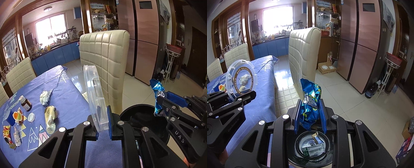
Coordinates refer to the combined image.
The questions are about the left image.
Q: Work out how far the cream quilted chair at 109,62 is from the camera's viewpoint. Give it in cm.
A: ~31.8 cm
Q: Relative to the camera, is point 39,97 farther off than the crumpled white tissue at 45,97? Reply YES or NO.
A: YES
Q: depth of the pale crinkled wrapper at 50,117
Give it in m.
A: ~0.164 m
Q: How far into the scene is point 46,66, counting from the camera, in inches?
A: ~93.9 in
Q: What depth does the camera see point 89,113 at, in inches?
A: ~8.6 in
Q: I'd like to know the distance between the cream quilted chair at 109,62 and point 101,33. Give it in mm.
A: ~155 mm
